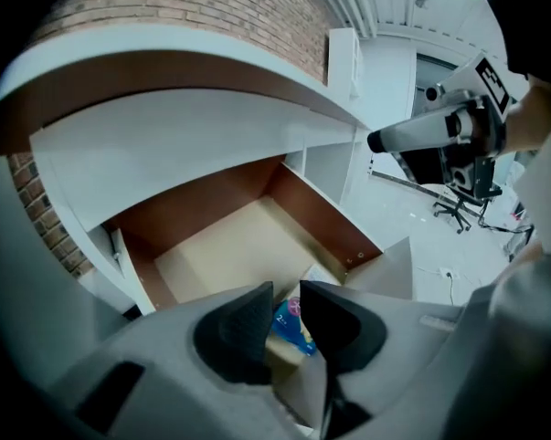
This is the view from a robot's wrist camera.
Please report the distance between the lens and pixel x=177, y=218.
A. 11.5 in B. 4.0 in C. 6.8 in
C.
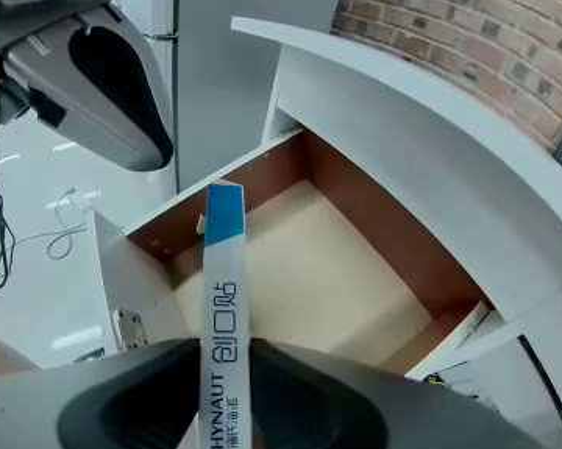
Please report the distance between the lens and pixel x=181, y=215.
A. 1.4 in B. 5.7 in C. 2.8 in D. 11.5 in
D.
